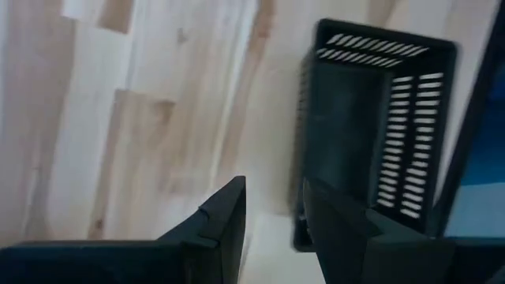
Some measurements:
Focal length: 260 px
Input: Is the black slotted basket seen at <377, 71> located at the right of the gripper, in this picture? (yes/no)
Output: yes
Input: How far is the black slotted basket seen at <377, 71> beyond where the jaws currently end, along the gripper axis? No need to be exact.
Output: approx. 0.14 m
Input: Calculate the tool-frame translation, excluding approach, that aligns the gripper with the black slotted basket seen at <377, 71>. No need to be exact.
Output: 0.10 m to the right, then 0.04 m up
